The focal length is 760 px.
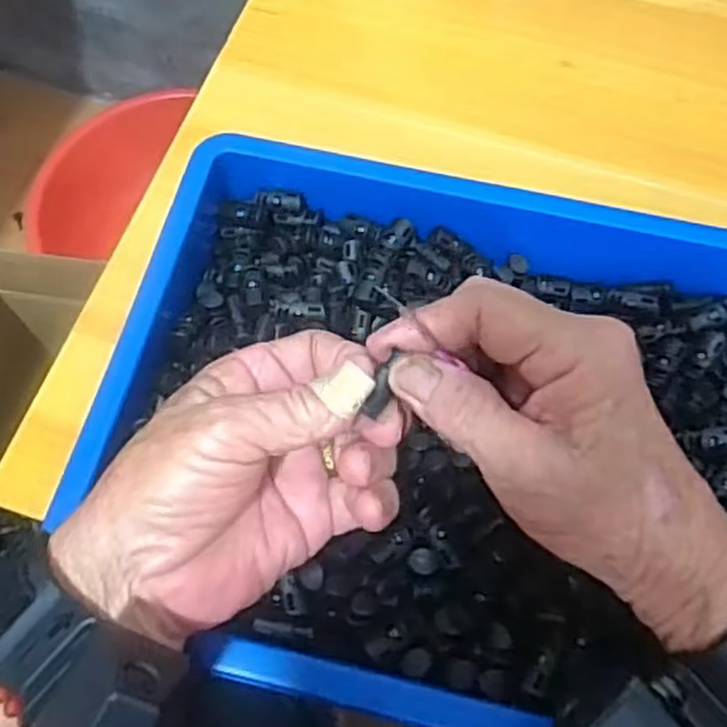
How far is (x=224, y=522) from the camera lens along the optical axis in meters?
0.283

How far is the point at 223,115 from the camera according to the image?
0.477 metres

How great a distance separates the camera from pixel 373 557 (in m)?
0.342

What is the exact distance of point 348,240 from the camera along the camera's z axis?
0.413m

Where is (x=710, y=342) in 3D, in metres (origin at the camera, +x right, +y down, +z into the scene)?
(0.183, -0.015, 0.407)

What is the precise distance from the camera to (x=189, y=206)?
38.2cm

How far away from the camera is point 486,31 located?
0.529 m

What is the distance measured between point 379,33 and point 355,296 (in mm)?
250

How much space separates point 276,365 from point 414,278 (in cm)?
11.7

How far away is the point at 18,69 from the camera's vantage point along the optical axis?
3.586ft

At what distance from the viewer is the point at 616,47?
52.1cm

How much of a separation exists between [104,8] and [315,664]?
87.1 cm

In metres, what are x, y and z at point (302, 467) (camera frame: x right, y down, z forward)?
(-0.025, 0.039, 0.316)

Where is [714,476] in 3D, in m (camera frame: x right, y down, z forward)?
(0.165, 0.049, 0.374)

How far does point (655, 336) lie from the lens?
16.35 inches

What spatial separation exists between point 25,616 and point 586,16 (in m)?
0.509
